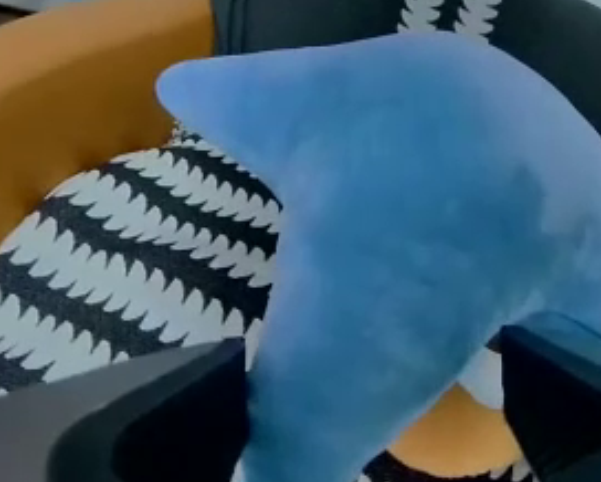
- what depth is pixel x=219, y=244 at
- 0.287 m
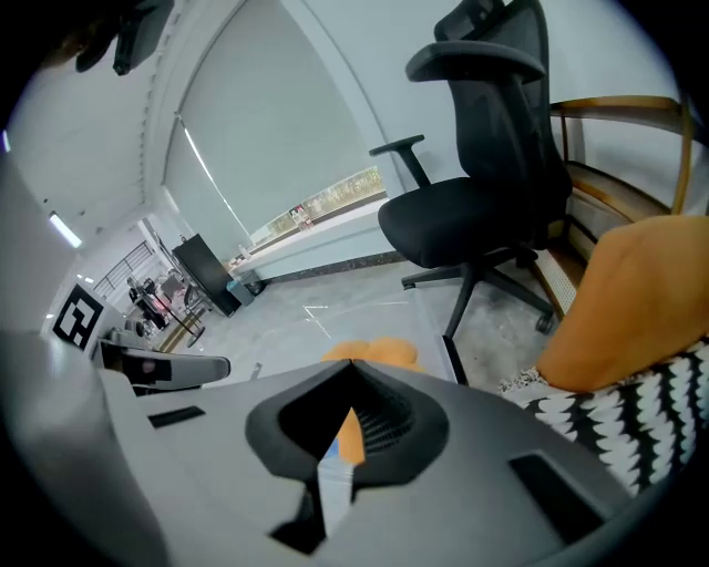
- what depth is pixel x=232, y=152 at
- 1.139 m
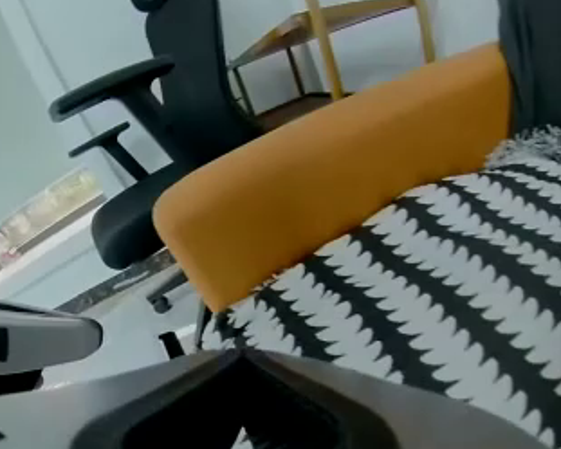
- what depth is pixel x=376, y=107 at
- 0.307 m
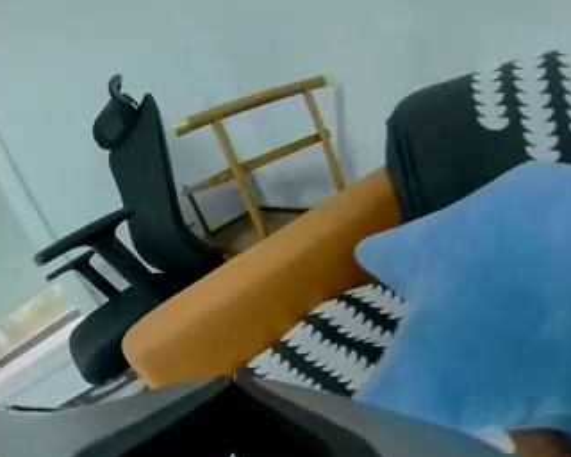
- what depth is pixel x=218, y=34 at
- 0.852 m
